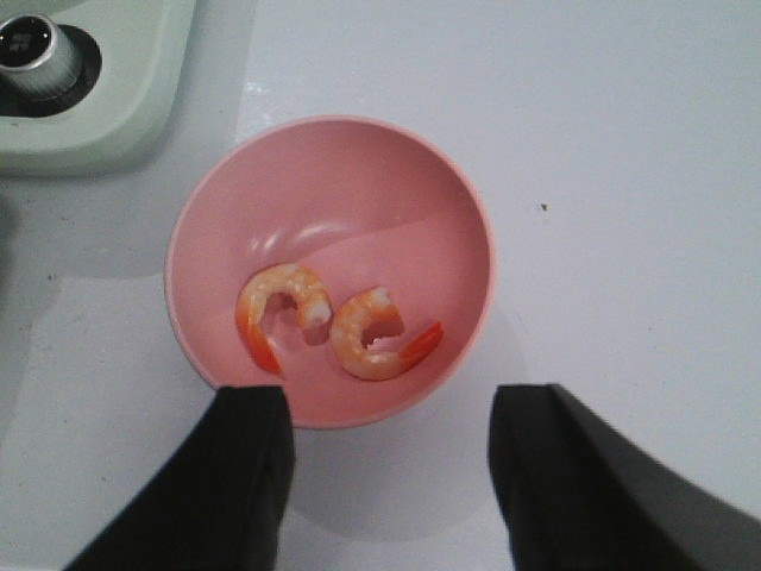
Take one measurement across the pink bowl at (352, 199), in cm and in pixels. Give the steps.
Real span: about 13.1 cm
Opposite edges: (188, 200), (475, 337)
Span in pixels = sqrt((475 - 188)^2 + (337 - 200)^2) = 318 px
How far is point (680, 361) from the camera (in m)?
0.270
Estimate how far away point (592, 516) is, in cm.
7.6
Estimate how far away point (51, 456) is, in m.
0.271
